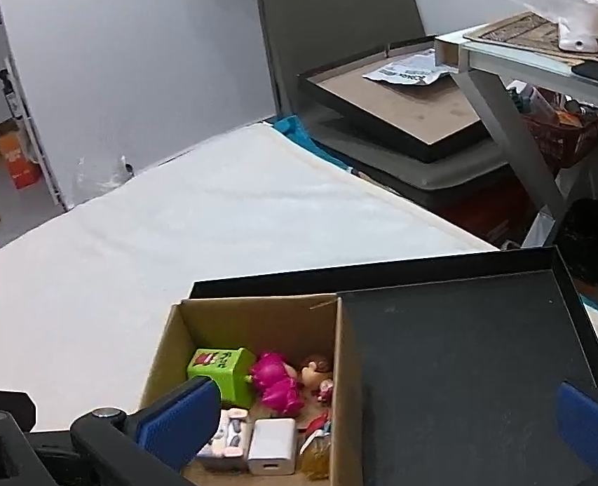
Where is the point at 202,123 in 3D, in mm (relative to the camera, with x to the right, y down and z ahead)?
(-370, -445, 1904)

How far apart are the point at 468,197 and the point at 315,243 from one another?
14.09 inches

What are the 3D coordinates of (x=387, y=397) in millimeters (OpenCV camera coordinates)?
(78, 140, 454)

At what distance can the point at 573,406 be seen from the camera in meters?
0.106

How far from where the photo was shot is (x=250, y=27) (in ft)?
6.047

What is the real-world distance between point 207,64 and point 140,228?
47.60 inches

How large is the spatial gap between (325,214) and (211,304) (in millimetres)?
298

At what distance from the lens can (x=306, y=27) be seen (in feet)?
3.406

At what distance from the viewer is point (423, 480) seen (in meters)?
0.381

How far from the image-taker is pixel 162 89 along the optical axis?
177.1cm

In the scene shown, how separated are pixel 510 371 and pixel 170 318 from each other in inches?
12.24

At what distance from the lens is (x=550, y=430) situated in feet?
1.265

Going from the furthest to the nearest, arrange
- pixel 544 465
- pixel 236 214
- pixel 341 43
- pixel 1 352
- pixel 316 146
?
pixel 341 43, pixel 316 146, pixel 236 214, pixel 1 352, pixel 544 465

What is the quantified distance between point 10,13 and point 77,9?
0.762 ft

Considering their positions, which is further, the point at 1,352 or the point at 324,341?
the point at 1,352

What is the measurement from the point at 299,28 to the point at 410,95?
28.0 centimetres

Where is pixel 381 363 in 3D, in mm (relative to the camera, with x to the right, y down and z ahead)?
(78, 115, 486)

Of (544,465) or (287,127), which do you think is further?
(287,127)

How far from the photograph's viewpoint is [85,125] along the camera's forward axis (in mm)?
1677

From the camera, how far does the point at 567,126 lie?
2.364 feet

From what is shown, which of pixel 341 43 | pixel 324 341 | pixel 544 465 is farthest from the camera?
pixel 341 43

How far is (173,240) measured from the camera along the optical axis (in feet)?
2.416

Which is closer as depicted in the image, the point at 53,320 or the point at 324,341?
the point at 324,341
